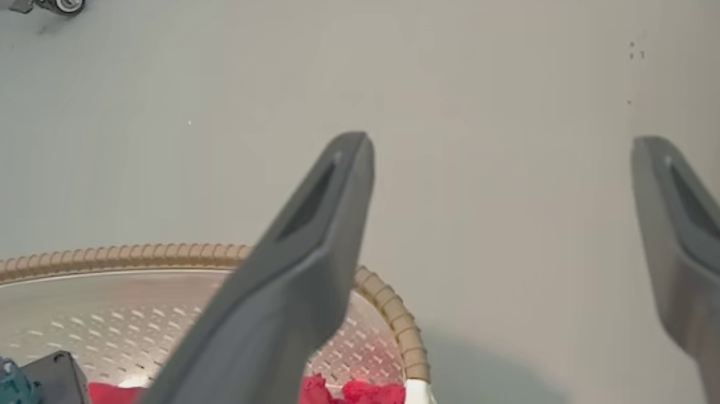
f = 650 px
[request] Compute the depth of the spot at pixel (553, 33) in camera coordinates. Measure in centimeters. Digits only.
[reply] 53.3
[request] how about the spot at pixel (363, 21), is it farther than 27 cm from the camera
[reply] Yes
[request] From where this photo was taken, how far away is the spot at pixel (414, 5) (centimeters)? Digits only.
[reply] 60.5
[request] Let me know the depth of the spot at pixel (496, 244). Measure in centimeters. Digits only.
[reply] 45.8
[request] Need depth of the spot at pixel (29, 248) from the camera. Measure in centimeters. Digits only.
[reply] 60.9
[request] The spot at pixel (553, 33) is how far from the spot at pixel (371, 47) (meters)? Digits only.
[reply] 0.168
